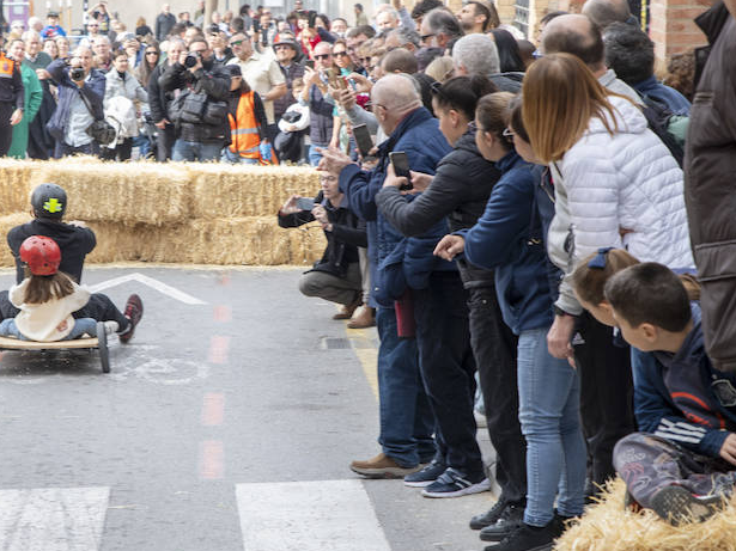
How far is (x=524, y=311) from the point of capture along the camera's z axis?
7852mm

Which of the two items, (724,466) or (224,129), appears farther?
(224,129)

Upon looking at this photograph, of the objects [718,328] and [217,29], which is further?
[217,29]

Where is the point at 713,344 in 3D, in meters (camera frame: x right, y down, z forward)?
(0.95, 0.19, 5.28)

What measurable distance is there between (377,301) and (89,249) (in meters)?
3.89

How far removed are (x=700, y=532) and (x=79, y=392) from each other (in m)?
6.92

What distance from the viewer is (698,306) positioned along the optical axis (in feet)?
20.9

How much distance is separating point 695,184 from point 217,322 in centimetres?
973

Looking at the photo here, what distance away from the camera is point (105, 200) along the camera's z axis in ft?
58.5

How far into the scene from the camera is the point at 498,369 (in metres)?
8.38

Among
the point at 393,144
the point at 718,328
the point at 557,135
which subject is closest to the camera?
the point at 718,328

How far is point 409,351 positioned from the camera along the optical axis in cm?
954

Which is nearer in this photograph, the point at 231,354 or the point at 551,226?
the point at 551,226

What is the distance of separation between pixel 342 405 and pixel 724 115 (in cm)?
642

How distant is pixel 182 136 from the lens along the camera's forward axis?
72.4 ft

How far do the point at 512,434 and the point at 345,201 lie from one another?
2.04 meters

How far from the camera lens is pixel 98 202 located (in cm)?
1783

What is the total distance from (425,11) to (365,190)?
36.3 ft

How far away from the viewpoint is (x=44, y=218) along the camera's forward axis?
12.5 meters

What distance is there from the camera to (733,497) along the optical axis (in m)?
5.73

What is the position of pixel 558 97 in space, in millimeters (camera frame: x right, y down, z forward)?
(701, -659, 7025)

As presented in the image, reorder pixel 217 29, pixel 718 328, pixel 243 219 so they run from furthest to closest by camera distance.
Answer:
pixel 217 29, pixel 243 219, pixel 718 328

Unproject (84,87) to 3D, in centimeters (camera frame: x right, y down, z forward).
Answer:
(-351, -233, 2311)
